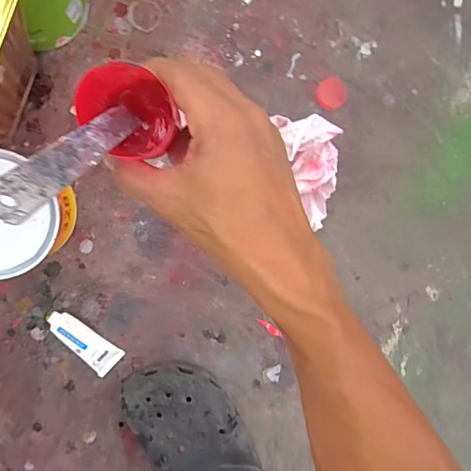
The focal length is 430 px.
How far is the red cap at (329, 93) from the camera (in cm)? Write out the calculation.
Edges: (332, 76), (332, 110)
Physical size ≈ 3.9 cm
Apparent size = 110 − 76 = 34 px
Depth = focal length × physical size / apparent size = 430 × 3.9 / 34 = 49.3 cm
